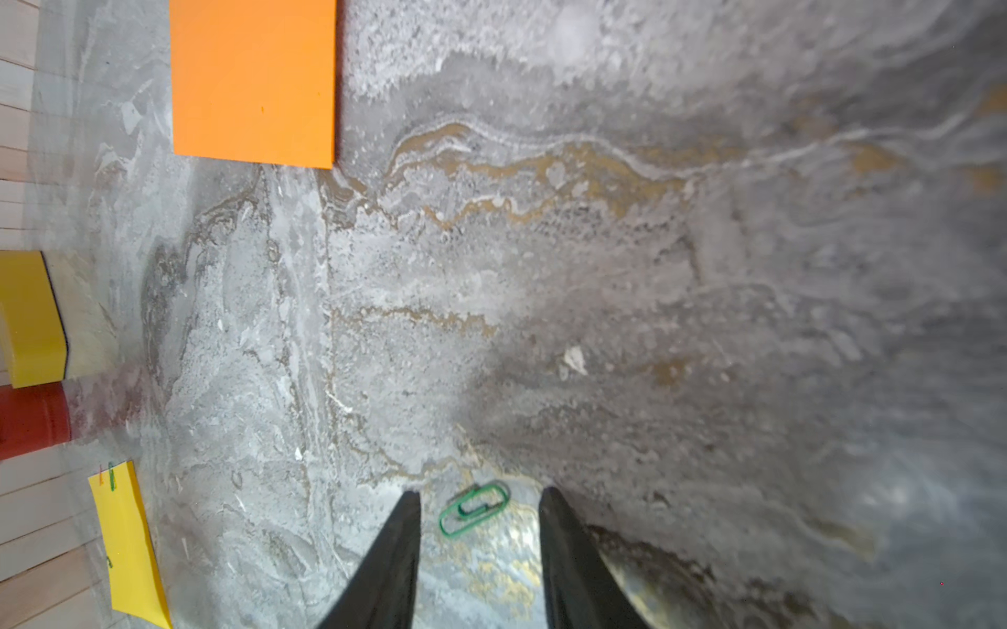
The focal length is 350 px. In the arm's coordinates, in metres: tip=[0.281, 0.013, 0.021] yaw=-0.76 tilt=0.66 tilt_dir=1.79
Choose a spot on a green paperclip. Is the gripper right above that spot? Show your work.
Green paperclip: pixel (470, 516)
Going straight down, the gripper lands at: (506, 489)
Gap right in the image ~ -0.012 m
Gap up in the image ~ -0.013 m
Image right, in the arm's axes = (cos(yaw), sin(yaw)) = (cos(-0.76), sin(-0.76)) = (0.725, -0.689)
Image up, in the arm's axes = (-sin(yaw), cos(yaw)) = (0.689, 0.725)
Move = gap right * image right + gap up * image up = -0.012 * (0.725, -0.689) + (-0.013) * (0.689, 0.725) = (-0.018, -0.001) m
New position = tip + move = (0.281, 0.013) + (-0.018, -0.001) = (0.263, 0.012) m
Distance to move = sqrt((-0.018)**2 + (-0.001)**2) = 0.018 m
Lined up (within 0.02 m)? 0.018 < 0.02, so yes
